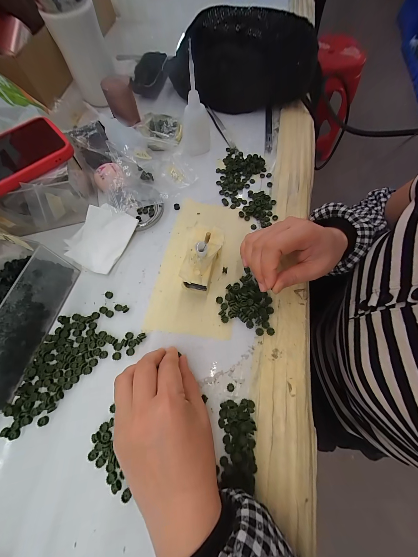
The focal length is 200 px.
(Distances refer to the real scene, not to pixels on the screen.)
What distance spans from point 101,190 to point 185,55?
12.27 inches

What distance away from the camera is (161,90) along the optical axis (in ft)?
1.386

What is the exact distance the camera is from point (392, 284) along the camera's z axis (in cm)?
20.7

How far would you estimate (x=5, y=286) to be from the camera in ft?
0.738

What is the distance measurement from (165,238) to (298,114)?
33.8 cm

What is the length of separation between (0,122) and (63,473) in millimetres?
419

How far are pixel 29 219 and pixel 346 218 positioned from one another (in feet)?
1.383

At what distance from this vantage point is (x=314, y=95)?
38.8 cm

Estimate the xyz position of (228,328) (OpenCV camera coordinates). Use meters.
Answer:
(0.024, 0.061, 0.244)

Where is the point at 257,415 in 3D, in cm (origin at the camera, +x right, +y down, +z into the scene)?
(5.0, 14.2, 21.0)

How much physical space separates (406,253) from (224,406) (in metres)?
0.247

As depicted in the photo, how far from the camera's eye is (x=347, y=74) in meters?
0.992

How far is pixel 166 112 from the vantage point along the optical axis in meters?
0.372

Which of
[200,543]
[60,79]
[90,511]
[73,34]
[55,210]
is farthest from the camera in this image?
[60,79]

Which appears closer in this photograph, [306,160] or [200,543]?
[200,543]

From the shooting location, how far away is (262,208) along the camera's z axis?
0.983 ft

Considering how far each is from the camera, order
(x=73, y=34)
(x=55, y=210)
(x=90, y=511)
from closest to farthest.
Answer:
(x=90, y=511)
(x=55, y=210)
(x=73, y=34)

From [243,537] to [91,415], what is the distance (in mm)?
172

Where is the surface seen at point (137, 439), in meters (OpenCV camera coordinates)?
(-0.052, 0.117, 0.146)

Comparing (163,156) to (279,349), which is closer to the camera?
(279,349)

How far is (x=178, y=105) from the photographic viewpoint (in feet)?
1.272

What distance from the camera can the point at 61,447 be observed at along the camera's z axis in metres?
0.205

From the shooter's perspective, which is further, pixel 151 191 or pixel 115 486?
pixel 151 191
